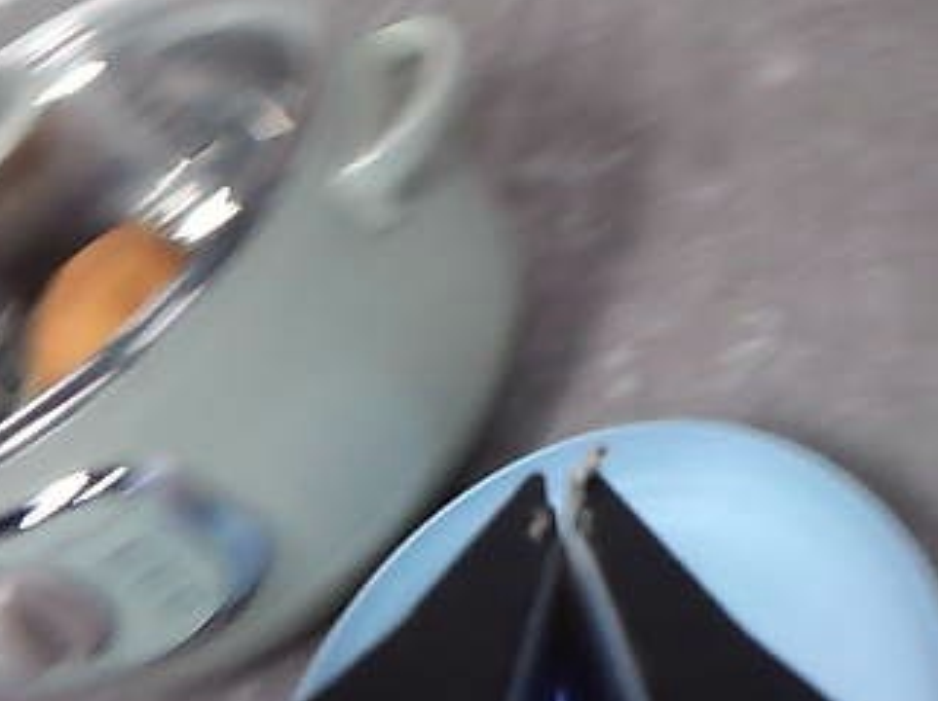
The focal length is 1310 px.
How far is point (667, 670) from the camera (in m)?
0.090
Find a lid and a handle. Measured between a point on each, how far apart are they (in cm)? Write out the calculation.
Lid: at (147, 109), depth ~ 49.6 cm
Handle: at (375, 182), depth ~ 38.4 cm
Gap in the image plane ~ 10.7 cm
Depth gap = 49.6 - 38.4 = 11.2 cm
Total distance = sqrt(gap in the image plane**2 + depth gap**2) = sqrt(10.7**2 + 11.2**2) = 15.5 cm
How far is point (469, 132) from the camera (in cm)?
58.8
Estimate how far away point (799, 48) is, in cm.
51.2
